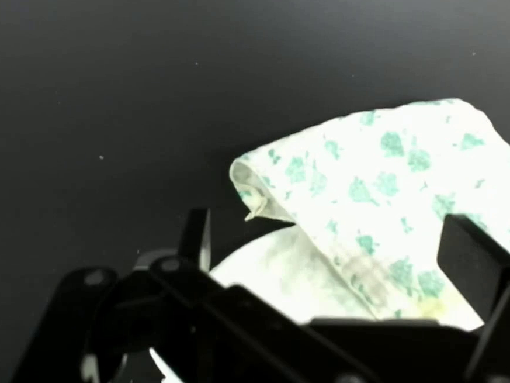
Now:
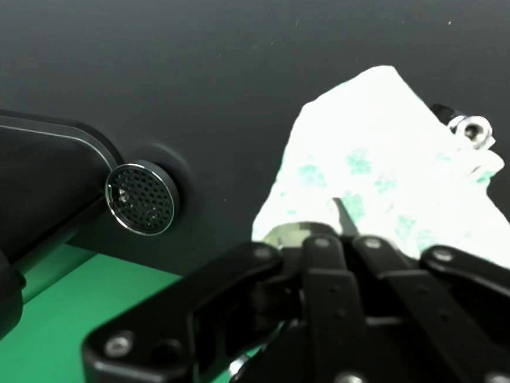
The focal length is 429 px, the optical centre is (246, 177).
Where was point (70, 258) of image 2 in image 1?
out of view
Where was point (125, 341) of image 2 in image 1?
on the gripper
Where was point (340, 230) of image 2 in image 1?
moved
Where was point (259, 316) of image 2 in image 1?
on the gripper
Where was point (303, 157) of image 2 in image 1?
moved
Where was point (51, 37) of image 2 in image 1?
out of view
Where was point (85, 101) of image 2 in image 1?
out of view
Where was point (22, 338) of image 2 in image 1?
out of view
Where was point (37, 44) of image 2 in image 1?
out of view
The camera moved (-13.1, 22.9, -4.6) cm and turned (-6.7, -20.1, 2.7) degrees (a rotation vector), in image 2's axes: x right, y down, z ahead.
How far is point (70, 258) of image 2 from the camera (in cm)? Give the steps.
Same point in image 1: out of view, so can't triangulate
Estimated depth ≈ 86.8 cm
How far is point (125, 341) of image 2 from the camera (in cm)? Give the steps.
Same point in image 1: it moves with the camera, so can't triangulate
Estimated depth ≈ 8.7 cm
